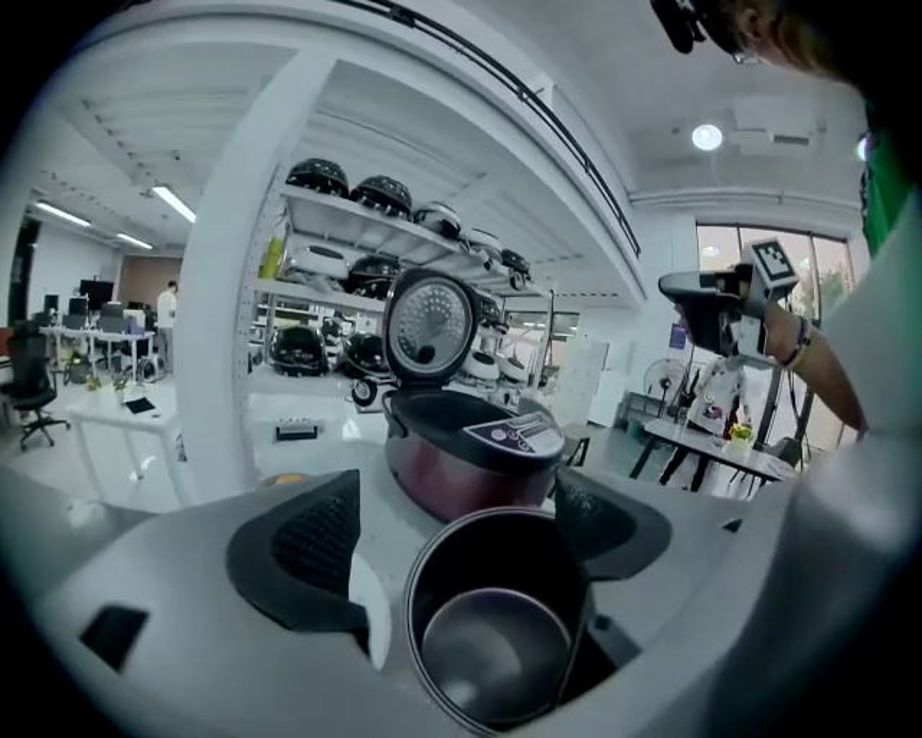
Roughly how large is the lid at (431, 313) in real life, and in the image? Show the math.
Actual size ≈ 28.3 cm
Endpoints: (431, 270), (431, 385)
Size in pixels = 385 - 270 = 115 px
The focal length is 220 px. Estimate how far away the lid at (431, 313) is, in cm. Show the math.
Depth = focal length · actual size / size in pixels = 220 · 28.3 / 115 = 54.1 cm
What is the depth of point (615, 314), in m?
4.090
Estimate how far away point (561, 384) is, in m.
4.660
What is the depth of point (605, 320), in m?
4.276
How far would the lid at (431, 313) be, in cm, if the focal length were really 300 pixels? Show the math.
Depth = focal length · actual size / size in pixels = 300 · 28.3 / 115 = 73.8 cm
